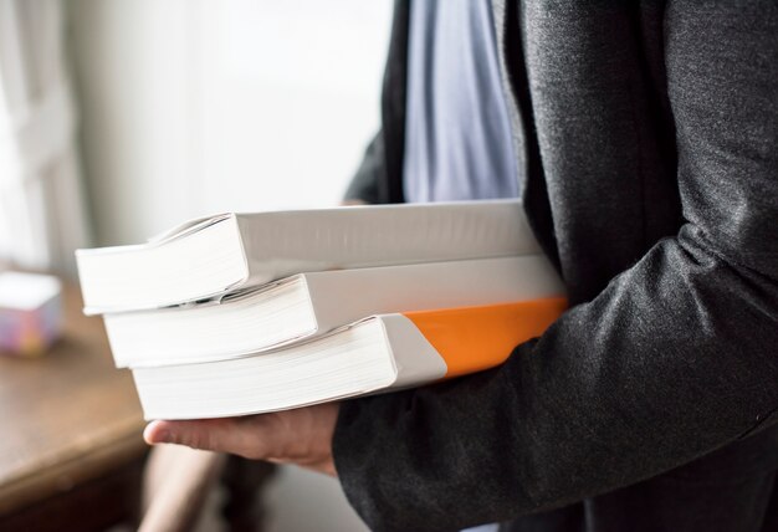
Q1. What's the overall length of the stack of books? Tell me briefly.
A1. 27.5 centimeters end to end.

Q2. What's the overall length of the book with orange cover seen at 349,361? Tell me briefly.
A2. 25.2 centimeters end to end.

Q3. What's the overall length of the thick book seen at 296,249? Tell me briefly.
A3. 26.3 centimeters end to end.

Q4. Tell me the distance between the stack of books seen at 318,305 and the book with orange cover seen at 349,361. Tell me briefly.
A4. ~3.7 centimeters

Q5. Can you tell how far the stack of books is from the camera? Tell me briefly.
A5. 66.0 centimeters, roughly.

